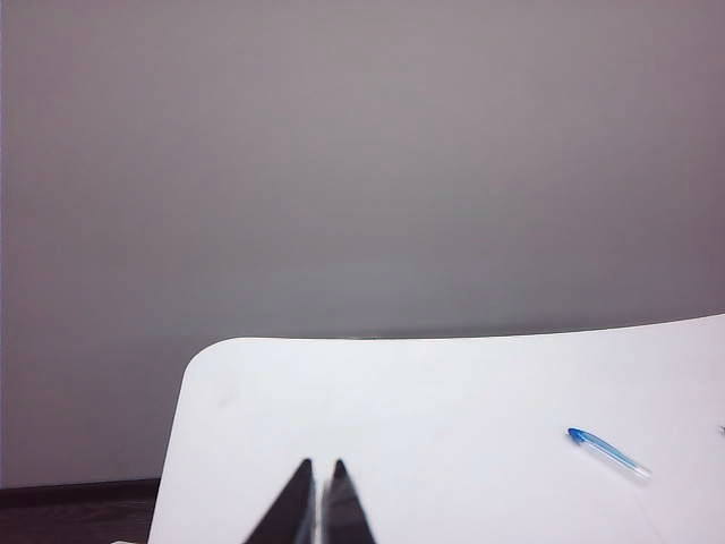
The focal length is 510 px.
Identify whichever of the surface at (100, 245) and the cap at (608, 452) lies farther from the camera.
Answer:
the surface at (100, 245)
